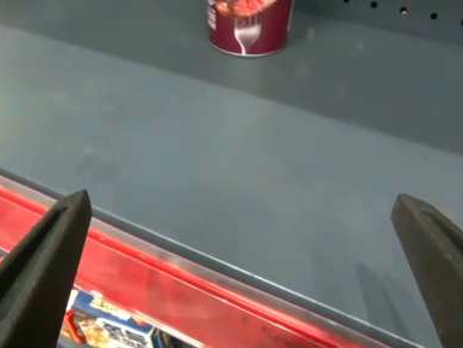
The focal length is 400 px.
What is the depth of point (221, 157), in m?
0.23
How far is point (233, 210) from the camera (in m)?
0.20
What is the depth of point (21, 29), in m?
0.32
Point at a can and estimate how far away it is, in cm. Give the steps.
Pixel: (248, 23)
Edge pixels: (209, 28), (288, 28)
Apparent size = 288 - 209 = 79 px
True size ≈ 6.2 cm
Distance from the camera = focal length * true size / apparent size = 400 * 6.2 / 79 = 31.4 cm
